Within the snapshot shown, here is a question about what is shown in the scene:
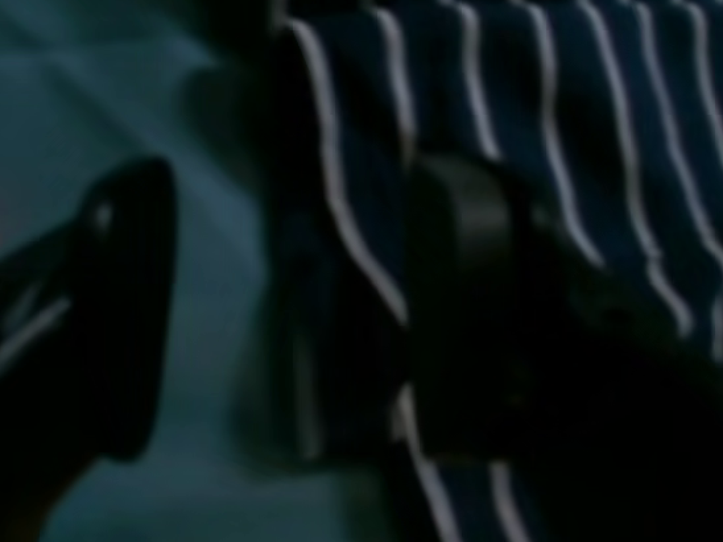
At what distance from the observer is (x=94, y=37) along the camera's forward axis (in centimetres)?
17.4

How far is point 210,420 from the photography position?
0.609 feet

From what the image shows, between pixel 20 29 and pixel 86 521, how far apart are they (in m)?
0.12

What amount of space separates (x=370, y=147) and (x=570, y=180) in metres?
0.07

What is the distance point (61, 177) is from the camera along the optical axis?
0.17 meters

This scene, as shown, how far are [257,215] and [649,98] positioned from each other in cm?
14.8

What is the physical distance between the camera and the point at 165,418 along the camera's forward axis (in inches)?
7.08

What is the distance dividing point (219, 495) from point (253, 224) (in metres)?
0.07

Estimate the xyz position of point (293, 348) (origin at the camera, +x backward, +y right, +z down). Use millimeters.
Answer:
(-196, -19, 21)

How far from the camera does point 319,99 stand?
19.0 cm

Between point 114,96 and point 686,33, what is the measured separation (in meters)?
0.20

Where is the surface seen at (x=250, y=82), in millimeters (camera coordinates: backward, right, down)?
(-192, -31, -51)

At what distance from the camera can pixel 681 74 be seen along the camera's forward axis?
0.858 feet

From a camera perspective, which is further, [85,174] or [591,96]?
[591,96]

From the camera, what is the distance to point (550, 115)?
9.13 inches

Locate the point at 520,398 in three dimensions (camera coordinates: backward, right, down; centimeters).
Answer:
(-9.2, 2.0, 1.6)

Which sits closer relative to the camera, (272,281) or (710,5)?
(272,281)

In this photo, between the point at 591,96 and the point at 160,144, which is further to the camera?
the point at 591,96

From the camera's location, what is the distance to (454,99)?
0.21 metres

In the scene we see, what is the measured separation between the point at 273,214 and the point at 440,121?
57mm

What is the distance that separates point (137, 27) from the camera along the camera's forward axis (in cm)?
17.9
